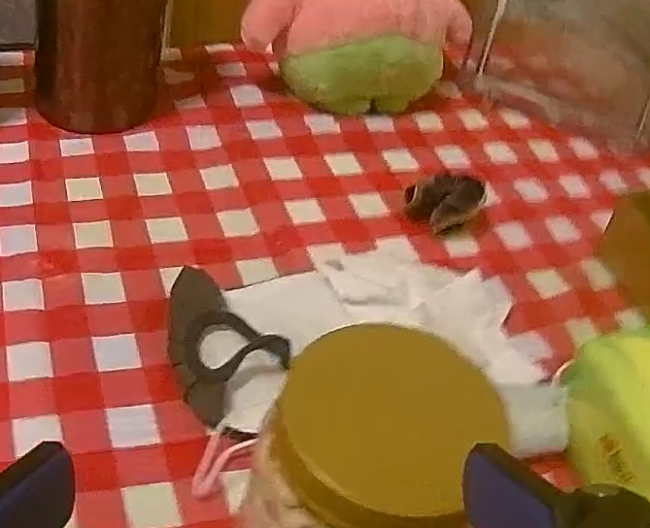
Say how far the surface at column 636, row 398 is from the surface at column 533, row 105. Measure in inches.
17.3 inches
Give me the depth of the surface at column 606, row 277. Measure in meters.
0.570 meters
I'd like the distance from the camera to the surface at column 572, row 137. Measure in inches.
28.8 inches
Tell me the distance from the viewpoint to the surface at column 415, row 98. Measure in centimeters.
68.7 centimeters
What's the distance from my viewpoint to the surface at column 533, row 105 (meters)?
0.731 meters
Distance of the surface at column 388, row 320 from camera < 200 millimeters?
no
